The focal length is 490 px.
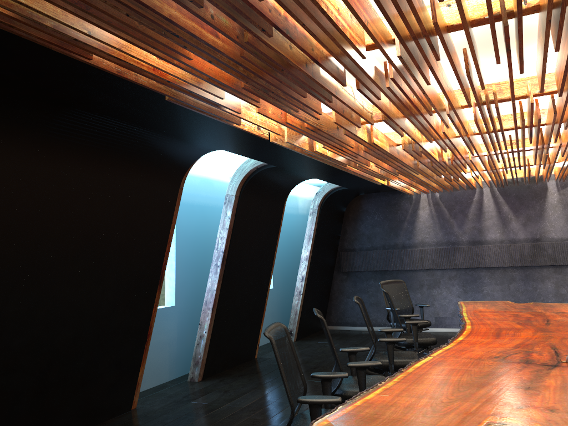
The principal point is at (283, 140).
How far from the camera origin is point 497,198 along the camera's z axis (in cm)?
1031

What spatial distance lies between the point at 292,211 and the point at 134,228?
21.9 ft

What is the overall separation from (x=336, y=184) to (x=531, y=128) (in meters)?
4.76

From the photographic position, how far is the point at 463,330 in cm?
545

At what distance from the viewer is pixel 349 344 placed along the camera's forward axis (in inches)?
369

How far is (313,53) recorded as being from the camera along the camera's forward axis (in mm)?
3033

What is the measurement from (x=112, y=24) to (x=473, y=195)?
31.6ft

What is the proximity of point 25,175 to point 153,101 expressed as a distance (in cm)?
136

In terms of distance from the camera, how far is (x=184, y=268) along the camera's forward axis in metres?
7.90

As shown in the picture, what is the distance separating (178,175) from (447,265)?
6.91 metres

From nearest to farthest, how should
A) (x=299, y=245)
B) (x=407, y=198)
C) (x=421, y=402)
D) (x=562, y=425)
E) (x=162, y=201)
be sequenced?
(x=562, y=425), (x=421, y=402), (x=162, y=201), (x=407, y=198), (x=299, y=245)

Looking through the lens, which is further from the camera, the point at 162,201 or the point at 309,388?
the point at 309,388

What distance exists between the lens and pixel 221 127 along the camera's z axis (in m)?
4.98

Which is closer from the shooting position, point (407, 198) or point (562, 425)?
point (562, 425)

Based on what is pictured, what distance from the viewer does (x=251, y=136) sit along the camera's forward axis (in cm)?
541

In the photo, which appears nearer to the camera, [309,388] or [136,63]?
[136,63]

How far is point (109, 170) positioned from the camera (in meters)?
5.11

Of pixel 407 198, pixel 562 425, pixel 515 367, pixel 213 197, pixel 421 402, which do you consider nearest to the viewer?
pixel 562 425

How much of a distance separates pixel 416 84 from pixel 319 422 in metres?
2.46

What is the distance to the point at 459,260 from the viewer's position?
10378mm

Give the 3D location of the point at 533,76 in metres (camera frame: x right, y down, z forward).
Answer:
(2.35, -0.59, 4.58)

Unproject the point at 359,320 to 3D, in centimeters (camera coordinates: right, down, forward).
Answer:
(173, 411, 1109)

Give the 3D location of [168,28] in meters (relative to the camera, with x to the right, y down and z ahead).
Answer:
(-0.60, -0.58, 2.52)
